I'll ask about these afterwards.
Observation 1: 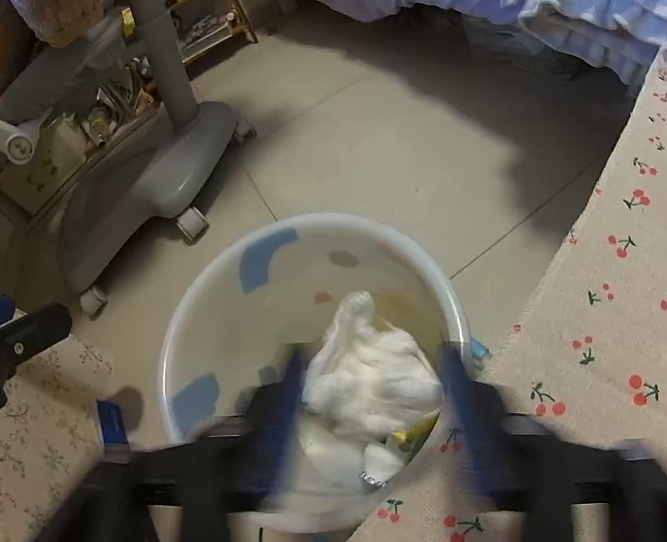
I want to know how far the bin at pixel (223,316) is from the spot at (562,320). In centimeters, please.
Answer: 21.5 centimetres
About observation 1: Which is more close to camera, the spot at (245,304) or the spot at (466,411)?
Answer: The spot at (466,411)
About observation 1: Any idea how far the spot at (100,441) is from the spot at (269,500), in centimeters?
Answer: 62.3 centimetres
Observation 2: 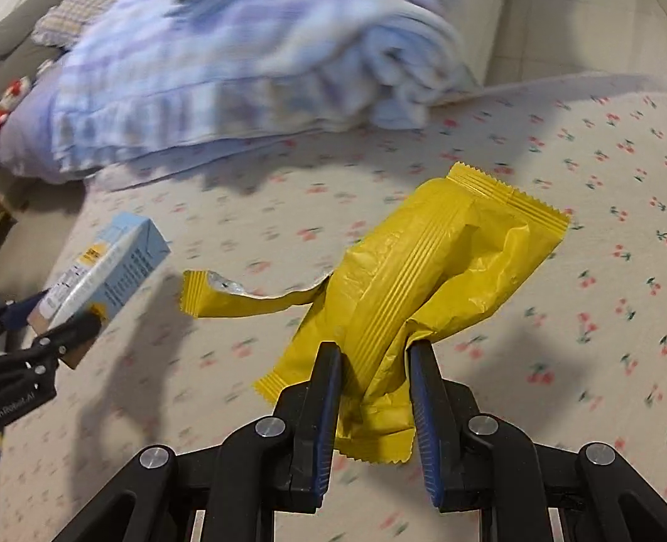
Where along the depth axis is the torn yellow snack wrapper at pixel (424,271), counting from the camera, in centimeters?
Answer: 11.2 centimetres
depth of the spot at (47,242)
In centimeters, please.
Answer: 109.7 centimetres
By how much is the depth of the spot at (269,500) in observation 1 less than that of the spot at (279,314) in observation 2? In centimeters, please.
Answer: 19.3 centimetres
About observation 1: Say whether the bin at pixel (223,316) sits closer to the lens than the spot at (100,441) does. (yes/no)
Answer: Yes
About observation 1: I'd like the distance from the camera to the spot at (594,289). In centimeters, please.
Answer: 15.3 centimetres
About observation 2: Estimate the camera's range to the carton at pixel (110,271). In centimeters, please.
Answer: 23.9 centimetres
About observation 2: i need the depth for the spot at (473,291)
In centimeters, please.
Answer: 11.0 centimetres
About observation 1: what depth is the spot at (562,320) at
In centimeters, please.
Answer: 15.3 centimetres
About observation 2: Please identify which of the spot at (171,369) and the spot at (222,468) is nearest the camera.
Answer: The spot at (222,468)
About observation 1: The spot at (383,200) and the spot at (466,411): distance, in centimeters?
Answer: 58.7 centimetres
